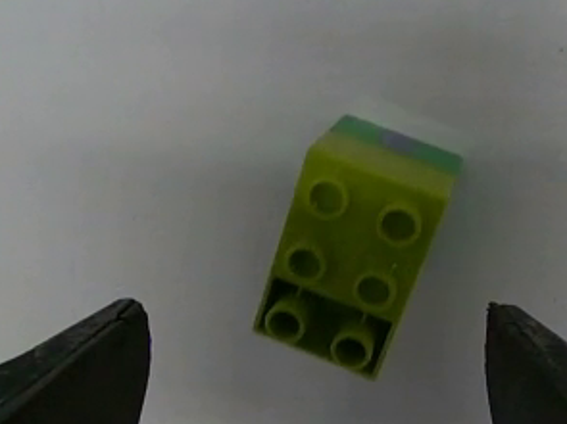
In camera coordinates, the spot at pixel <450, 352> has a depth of 20.5cm.
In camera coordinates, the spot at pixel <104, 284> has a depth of 23.1cm.
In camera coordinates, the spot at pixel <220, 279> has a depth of 21.9cm.
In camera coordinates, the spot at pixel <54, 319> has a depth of 24.1cm.
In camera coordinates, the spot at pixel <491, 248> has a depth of 19.3cm.
